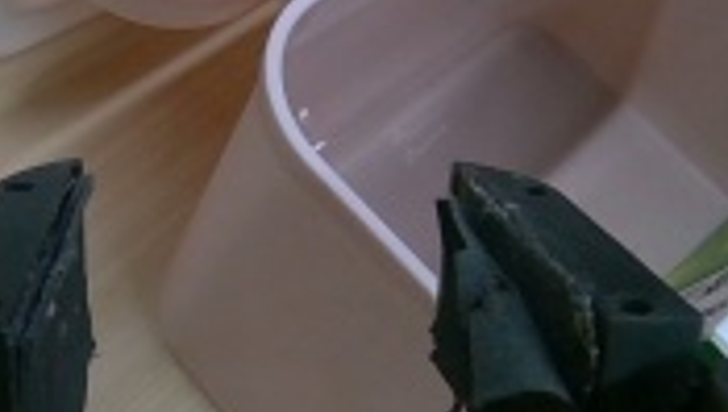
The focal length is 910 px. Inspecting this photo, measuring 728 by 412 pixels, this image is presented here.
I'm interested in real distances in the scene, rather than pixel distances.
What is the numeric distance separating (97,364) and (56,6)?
104 millimetres

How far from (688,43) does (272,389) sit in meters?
0.206

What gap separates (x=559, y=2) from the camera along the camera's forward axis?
352mm

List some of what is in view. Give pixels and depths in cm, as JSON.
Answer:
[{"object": "box wall", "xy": [330, 318], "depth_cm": 17.8}]

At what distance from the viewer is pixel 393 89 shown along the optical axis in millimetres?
312

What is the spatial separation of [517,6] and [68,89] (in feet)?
0.543

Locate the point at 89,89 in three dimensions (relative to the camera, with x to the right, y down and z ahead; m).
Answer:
(-0.089, -0.038, 0.284)

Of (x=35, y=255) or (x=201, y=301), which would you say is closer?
(x=35, y=255)

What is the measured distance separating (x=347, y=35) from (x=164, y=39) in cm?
11.5

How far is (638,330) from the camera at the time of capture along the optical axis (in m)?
0.079

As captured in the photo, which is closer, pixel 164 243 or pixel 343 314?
pixel 343 314

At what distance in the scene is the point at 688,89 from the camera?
35.0 cm

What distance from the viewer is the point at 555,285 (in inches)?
3.42

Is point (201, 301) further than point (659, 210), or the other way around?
point (659, 210)

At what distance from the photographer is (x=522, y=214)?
9.7 centimetres

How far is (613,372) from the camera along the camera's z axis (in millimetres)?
80

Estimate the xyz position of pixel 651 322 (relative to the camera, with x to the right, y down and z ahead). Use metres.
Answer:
(0.023, 0.009, 0.079)

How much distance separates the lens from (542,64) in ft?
1.179
